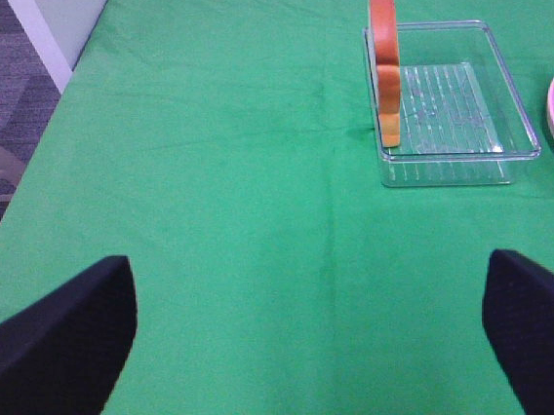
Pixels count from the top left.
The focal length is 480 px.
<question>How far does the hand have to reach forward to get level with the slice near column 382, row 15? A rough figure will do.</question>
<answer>31 cm</answer>
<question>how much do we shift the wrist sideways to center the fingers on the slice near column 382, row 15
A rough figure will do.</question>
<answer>right: 7 cm</answer>
